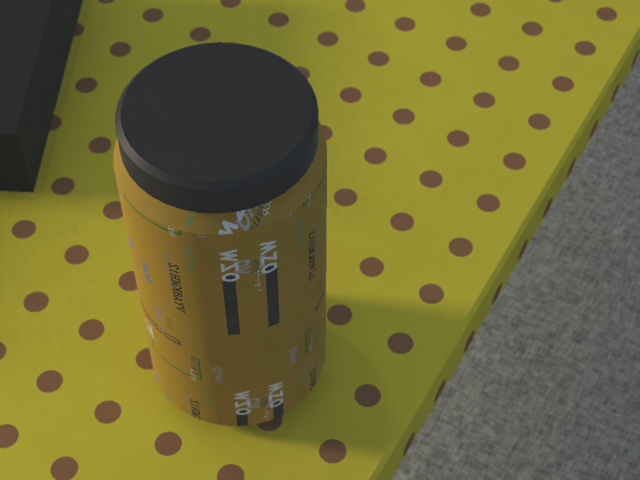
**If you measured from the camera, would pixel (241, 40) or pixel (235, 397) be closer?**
pixel (235, 397)

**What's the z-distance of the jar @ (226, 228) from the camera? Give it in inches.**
approx. 15.5 inches

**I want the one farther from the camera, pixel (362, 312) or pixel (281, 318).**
pixel (362, 312)

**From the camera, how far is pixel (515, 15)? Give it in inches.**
approx. 25.3 inches

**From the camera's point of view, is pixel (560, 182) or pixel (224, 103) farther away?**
pixel (560, 182)

